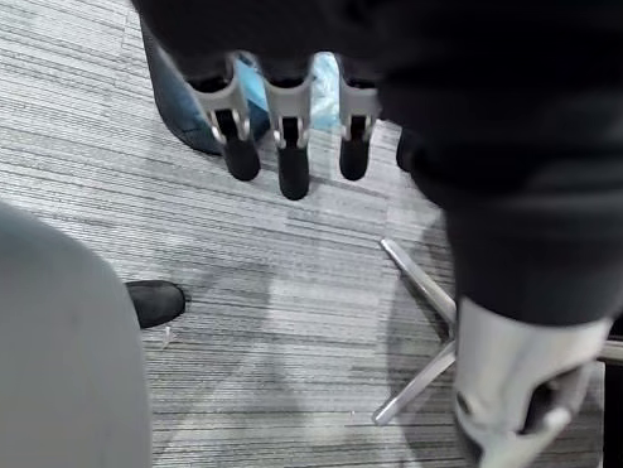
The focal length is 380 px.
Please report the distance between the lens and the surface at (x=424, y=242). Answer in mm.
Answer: 719 mm
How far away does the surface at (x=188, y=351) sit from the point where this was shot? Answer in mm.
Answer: 545 mm
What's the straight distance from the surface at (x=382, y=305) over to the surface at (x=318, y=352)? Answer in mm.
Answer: 145 mm
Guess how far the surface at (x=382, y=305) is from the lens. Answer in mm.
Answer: 669 mm
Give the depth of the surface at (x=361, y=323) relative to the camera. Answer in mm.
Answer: 648 mm
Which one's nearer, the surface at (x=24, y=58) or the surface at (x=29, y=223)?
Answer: the surface at (x=29, y=223)
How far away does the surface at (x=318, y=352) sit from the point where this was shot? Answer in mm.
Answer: 613 mm
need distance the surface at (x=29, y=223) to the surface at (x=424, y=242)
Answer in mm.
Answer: 657 mm
